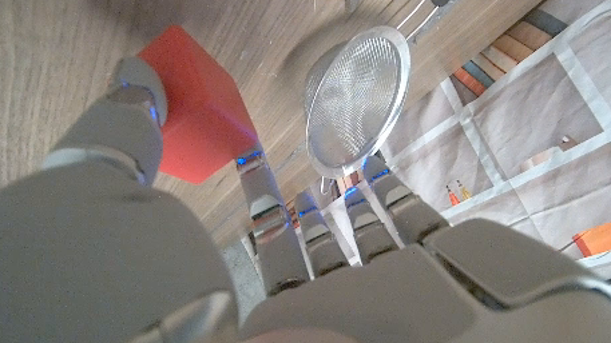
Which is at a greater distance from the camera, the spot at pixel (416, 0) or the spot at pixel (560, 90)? spot at pixel (560, 90)
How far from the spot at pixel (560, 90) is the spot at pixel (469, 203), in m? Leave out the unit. 0.226
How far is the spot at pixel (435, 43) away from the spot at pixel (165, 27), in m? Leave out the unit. 0.338
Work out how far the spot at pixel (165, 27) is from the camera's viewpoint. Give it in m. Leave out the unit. 0.184
